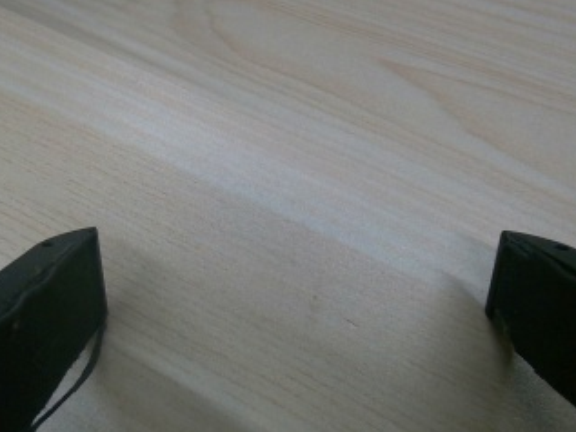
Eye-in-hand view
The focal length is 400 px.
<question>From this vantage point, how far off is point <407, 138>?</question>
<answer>That's 0.124m.</answer>
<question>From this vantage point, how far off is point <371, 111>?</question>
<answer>That's 0.128m.</answer>
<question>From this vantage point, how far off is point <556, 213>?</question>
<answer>That's 0.115m.</answer>
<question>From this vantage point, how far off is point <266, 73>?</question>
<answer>That's 0.133m.</answer>
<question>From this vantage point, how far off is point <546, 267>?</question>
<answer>That's 0.071m.</answer>
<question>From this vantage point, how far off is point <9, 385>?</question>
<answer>That's 0.054m.</answer>
